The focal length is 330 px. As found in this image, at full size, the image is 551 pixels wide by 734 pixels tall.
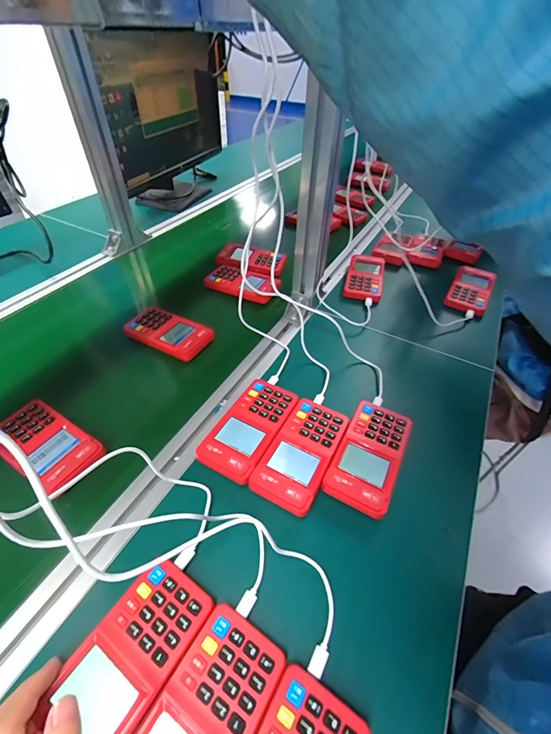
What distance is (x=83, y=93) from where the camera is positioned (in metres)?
0.55

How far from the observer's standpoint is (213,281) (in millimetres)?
628

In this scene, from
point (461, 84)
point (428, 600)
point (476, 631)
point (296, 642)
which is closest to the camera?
point (461, 84)

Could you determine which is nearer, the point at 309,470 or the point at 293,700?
the point at 293,700

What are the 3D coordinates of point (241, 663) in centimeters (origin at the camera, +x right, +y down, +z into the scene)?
(-2.6, 22.6, 24.9)

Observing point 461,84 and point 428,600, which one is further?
point 428,600

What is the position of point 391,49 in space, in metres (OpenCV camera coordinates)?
(0.043, -0.117, 0.120)

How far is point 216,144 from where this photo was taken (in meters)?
1.04

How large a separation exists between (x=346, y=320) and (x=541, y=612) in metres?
0.45

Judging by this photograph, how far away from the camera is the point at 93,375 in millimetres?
990

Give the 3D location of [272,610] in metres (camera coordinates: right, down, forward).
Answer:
(-0.002, 0.209, 0.282)

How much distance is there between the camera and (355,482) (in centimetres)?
34.8

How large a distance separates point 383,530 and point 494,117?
35.0 cm

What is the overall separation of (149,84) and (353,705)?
106.5 centimetres

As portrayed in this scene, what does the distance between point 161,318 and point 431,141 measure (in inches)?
19.15

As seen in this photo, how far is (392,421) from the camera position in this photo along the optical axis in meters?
0.41

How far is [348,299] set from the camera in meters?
0.63

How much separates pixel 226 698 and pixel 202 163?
1.24 meters

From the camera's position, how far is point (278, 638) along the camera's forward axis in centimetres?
26.9

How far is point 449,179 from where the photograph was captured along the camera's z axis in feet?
0.44

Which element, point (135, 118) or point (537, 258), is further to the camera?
point (135, 118)

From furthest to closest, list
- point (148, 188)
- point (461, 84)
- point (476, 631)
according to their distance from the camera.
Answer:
point (148, 188) → point (476, 631) → point (461, 84)

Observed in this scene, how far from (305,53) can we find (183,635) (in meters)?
0.38
